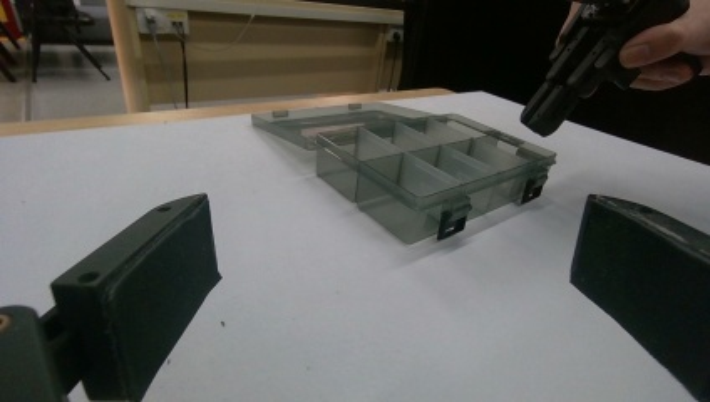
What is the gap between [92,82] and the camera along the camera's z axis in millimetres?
2691

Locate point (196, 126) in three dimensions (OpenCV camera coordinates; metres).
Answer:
(-0.179, -0.085, 0.411)

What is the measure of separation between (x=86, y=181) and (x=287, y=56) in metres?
1.572

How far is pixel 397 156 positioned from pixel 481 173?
2.88 inches

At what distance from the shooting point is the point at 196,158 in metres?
0.346

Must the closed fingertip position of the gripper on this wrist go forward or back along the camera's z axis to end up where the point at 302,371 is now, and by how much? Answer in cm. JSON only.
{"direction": "forward", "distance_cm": 6.2}

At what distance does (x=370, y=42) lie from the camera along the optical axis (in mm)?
1946

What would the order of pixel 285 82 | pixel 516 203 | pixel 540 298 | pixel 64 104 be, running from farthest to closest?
pixel 64 104 > pixel 285 82 > pixel 516 203 > pixel 540 298

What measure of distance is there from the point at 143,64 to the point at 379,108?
1272mm

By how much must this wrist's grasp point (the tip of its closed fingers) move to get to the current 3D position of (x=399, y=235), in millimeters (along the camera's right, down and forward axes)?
(23, 23, 158)

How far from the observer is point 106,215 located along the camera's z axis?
0.842 ft

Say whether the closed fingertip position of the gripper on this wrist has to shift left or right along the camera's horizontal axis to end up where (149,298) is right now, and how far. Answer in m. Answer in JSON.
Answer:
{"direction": "left", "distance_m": 0.047}

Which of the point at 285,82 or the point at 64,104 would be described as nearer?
the point at 285,82

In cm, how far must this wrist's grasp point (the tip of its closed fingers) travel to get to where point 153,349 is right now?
7.0

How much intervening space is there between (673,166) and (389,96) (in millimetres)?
451

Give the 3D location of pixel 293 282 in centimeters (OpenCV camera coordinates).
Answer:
(-3.7, 4.9, 22.3)

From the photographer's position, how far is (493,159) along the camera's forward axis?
0.351 meters

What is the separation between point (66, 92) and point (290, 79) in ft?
5.898

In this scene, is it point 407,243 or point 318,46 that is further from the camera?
point 318,46

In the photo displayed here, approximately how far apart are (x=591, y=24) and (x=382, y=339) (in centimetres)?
30.2

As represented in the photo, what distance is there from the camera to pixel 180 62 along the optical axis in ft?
4.775

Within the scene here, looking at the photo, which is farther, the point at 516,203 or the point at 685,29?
the point at 516,203

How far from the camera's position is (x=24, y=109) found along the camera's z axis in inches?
84.14

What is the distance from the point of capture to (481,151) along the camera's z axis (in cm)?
36.0

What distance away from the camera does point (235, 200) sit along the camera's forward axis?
0.961 ft

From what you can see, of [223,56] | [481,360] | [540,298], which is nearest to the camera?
[481,360]

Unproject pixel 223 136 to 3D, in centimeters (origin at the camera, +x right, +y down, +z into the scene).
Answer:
(-14.3, -7.1, 39.6)
